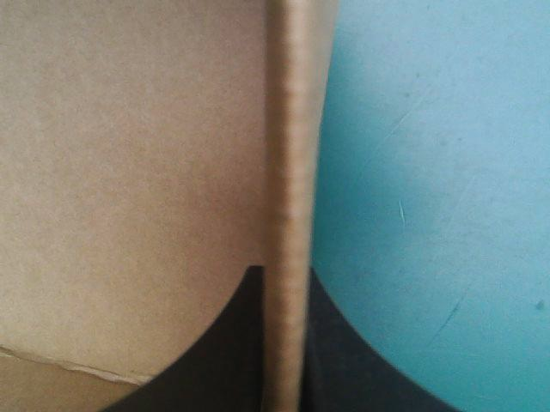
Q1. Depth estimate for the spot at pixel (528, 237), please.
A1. 19.7 centimetres

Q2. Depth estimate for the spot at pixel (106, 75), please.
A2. 15.9 centimetres

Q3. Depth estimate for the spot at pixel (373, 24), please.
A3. 19.6 centimetres

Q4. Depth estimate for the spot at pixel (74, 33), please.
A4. 15.7 centimetres

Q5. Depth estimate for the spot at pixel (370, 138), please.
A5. 20.4 centimetres

